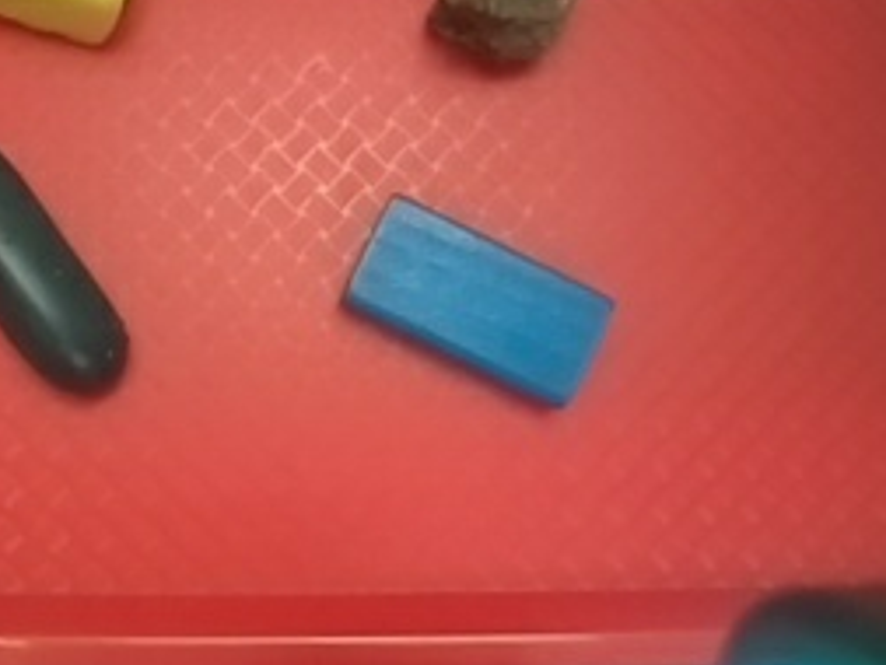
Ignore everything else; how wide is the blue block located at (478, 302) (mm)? 29 mm
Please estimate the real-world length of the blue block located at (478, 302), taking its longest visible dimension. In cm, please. 6.0 cm
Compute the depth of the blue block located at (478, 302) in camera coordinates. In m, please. 0.270 m
